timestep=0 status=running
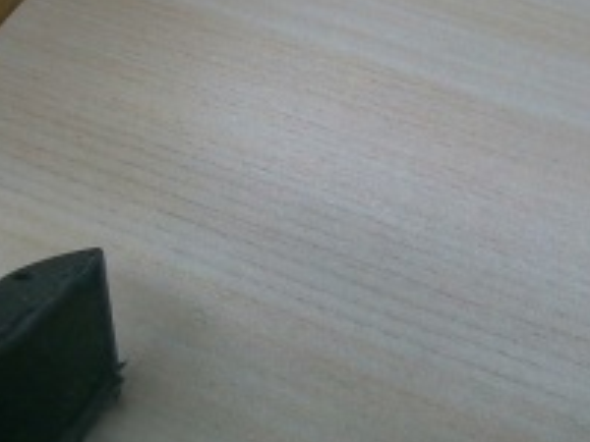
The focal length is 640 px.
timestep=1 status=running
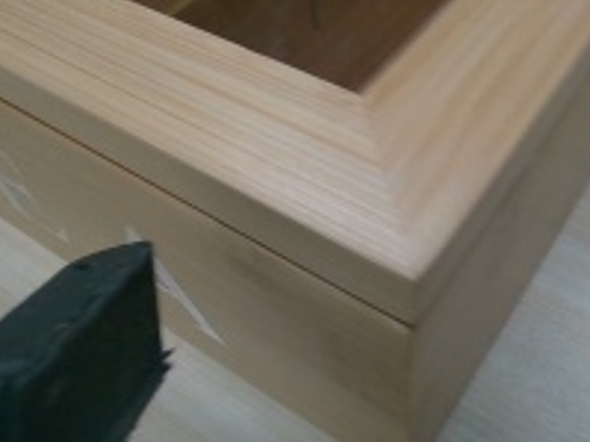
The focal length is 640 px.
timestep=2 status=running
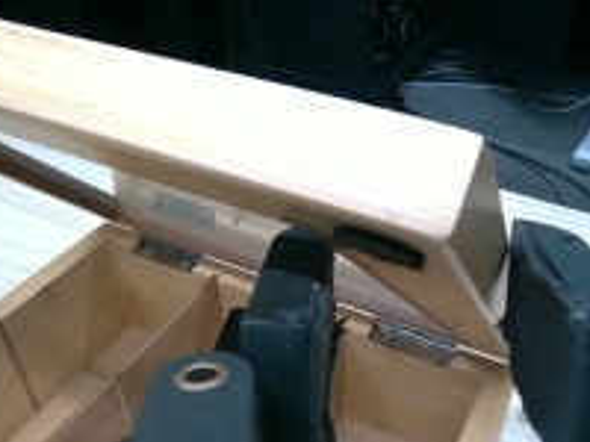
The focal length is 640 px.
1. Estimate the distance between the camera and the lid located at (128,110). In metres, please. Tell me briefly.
About 0.095 meters from the camera.
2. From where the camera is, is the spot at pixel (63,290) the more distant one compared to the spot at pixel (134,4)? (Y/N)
N.
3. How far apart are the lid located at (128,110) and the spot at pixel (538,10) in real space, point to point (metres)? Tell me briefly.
Close to 2.228 meters.
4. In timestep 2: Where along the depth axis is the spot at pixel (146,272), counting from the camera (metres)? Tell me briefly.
Close to 0.343 meters.
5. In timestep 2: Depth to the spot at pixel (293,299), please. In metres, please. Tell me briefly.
Close to 0.078 meters.
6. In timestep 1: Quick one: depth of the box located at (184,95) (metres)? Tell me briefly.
Approximately 0.101 meters.
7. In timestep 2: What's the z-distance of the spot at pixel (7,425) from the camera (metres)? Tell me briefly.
Roughly 0.321 meters.
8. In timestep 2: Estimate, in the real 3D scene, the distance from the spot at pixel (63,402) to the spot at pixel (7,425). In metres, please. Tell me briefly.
My estimate is 0.030 meters.
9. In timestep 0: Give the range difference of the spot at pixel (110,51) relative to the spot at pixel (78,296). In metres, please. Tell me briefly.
Looks like 0.056 meters.
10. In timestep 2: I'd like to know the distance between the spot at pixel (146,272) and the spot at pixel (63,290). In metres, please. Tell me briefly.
They're about 0.040 meters apart.
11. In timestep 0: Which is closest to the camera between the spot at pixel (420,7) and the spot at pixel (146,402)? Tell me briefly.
The spot at pixel (146,402) is nearer.
